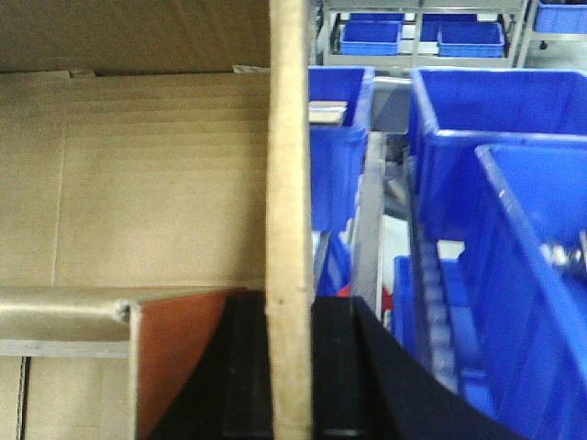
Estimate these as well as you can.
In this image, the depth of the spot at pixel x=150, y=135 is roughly 27.8 cm.
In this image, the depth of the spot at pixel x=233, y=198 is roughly 27.4 cm.
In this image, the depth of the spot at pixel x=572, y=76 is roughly 91.5 cm.
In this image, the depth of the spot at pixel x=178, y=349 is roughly 11.1 cm.
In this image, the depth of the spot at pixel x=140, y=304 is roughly 10.7 cm.
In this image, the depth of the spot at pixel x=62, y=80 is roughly 29.8 cm.
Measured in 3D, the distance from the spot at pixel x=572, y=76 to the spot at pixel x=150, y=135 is 93.5 cm.
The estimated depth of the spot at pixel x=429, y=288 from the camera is 58.5 cm.
